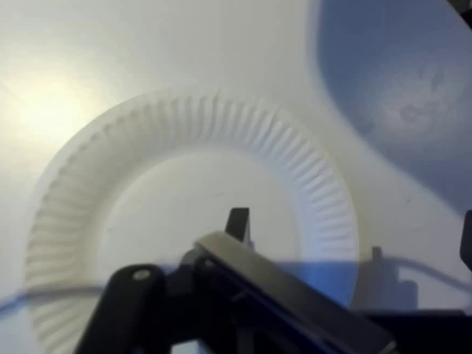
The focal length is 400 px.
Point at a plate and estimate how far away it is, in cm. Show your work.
Pixel: (195, 152)
Opposite edges: (39, 184), (350, 200)
Size in the image = √((350 - 39)² + (200 - 184)²) = 311 px
Physical size ≈ 21.4 cm
Distance = focal length · physical size / size in the image = 400 · 21.4 / 311 = 27.5 cm
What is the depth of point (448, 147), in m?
0.35
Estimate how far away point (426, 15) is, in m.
0.35
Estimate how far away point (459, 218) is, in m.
0.35
